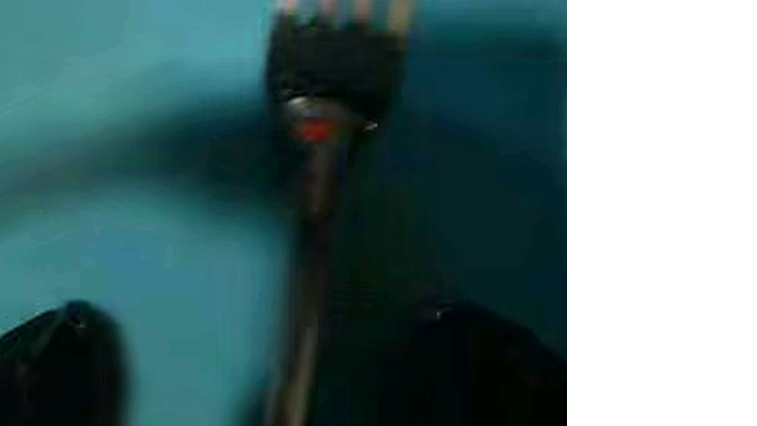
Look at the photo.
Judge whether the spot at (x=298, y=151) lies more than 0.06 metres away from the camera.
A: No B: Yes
B: Yes
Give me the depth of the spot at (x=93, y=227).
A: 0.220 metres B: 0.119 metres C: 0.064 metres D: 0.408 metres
B: 0.119 metres
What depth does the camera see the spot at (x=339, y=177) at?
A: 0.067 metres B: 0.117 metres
B: 0.117 metres
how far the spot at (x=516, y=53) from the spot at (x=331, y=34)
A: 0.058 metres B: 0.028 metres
B: 0.028 metres
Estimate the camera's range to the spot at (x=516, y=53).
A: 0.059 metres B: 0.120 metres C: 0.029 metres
B: 0.120 metres
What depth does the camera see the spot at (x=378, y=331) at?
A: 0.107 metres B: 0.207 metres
A: 0.107 metres
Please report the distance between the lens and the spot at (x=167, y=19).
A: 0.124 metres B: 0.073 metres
A: 0.124 metres
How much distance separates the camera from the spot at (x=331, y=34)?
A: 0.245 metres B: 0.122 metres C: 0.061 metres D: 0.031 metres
B: 0.122 metres
